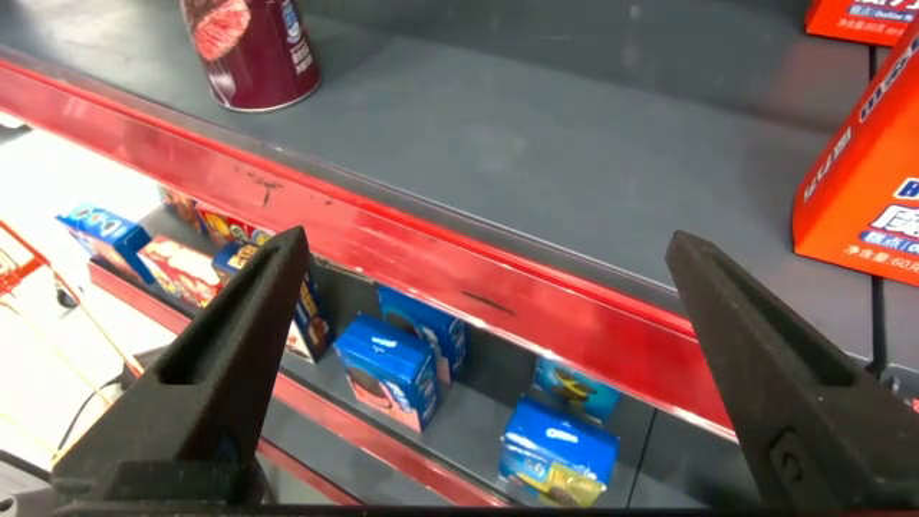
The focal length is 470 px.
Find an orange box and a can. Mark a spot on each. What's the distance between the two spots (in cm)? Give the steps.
Orange box: pixel (856, 198), depth ≈ 16.4 cm
Can: pixel (250, 40), depth ≈ 24.4 cm
Offset in the image plane ≈ 26.5 cm
Depth offset = 24.4 - 16.4 = 8.0 cm
Distance = √(offset in the image plane² + depth offset²) = √(26.5² + 8.0²) = 27.7 cm
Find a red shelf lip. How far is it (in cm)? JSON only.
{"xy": [352, 430], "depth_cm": 59.9}
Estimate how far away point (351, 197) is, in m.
0.226
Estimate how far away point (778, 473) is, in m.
0.079
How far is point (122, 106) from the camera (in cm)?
28.4
